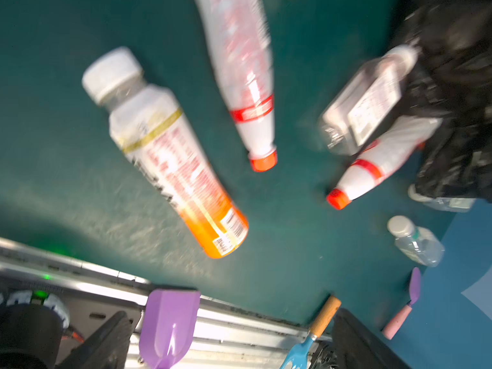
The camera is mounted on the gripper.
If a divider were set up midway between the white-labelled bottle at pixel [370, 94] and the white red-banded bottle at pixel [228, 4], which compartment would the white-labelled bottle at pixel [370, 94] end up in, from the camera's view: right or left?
right
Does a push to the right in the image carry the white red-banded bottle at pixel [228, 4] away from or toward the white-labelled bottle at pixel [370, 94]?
toward
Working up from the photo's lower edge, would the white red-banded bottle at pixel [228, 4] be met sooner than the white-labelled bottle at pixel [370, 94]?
no
